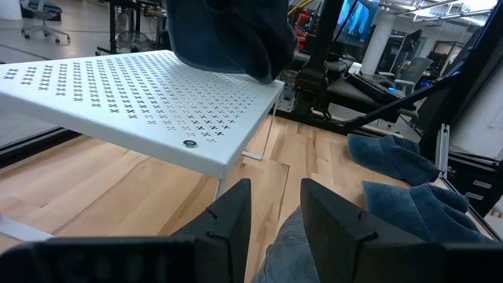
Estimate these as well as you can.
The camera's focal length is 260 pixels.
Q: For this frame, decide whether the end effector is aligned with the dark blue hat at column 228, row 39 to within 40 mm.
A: no
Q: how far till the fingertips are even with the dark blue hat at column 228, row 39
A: Looks like 231 mm.
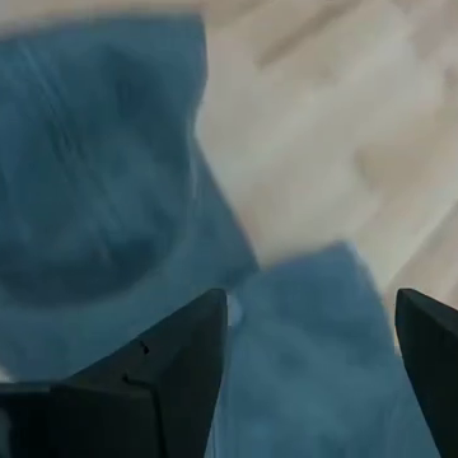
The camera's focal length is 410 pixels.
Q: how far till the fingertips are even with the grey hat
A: Looks like 69 mm.
